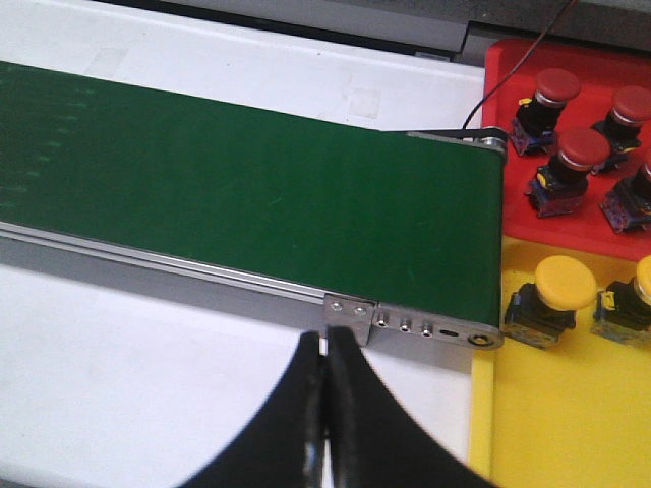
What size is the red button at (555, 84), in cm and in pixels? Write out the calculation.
Physical size: about 3.5 cm
Edge pixels: (536, 84), (580, 84)
Apparent size = 580 - 536 = 44 px
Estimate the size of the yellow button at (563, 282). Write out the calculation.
Physical size: about 3.6 cm
Edge pixels: (535, 282), (595, 282)
Apparent size = 595 - 535 = 60 px
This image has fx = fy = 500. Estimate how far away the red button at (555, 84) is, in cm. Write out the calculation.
Distance = focal length * physical size / apparent size = 500 * 3.5 / 44 = 39.8 cm
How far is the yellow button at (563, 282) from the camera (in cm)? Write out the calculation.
Distance = focal length * physical size / apparent size = 500 * 3.6 / 60 = 30.0 cm
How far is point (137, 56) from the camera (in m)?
0.549
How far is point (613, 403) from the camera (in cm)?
35.1
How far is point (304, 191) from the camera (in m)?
0.362
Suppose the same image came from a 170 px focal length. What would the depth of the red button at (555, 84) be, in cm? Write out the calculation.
Distance = focal length * physical size / apparent size = 170 * 3.5 / 44 = 13.5 cm
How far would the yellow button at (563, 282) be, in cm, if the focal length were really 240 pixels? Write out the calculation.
Distance = focal length * physical size / apparent size = 240 * 3.6 / 60 = 14.4 cm
